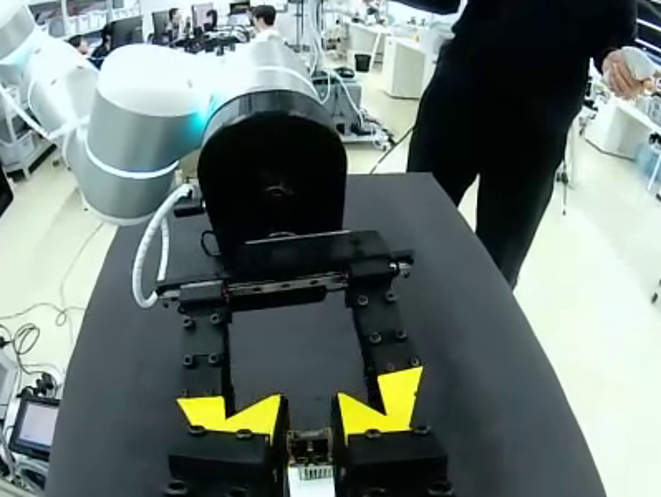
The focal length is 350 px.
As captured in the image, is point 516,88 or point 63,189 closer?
point 516,88

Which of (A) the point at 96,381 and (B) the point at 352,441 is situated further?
(A) the point at 96,381

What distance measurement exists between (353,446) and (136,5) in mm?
5979

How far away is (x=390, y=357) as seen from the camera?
138 millimetres

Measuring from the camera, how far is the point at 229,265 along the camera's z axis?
164mm

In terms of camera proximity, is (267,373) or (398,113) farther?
(398,113)

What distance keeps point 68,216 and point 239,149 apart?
8.316 feet

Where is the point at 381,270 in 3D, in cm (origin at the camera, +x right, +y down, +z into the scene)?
(2.4, 1.0, 16.0)

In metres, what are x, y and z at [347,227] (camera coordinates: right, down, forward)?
(0.029, -0.036, 0.611)

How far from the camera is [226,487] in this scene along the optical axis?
0.208ft

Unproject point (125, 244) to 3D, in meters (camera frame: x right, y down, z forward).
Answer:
(-0.376, -0.013, 0.567)

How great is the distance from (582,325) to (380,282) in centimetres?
179.2

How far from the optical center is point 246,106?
137 millimetres

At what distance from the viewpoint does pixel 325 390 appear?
0.384 metres

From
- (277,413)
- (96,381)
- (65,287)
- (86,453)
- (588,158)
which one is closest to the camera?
(277,413)

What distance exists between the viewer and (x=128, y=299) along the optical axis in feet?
1.552

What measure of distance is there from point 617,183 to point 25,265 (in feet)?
16.728

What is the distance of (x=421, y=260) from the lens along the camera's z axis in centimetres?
55.2

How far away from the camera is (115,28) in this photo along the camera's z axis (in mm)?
1659

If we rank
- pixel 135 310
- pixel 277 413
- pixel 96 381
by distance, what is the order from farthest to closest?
pixel 135 310, pixel 96 381, pixel 277 413

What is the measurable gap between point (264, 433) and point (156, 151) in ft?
0.864

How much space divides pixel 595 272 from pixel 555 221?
496 mm

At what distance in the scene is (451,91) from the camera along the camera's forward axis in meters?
0.781
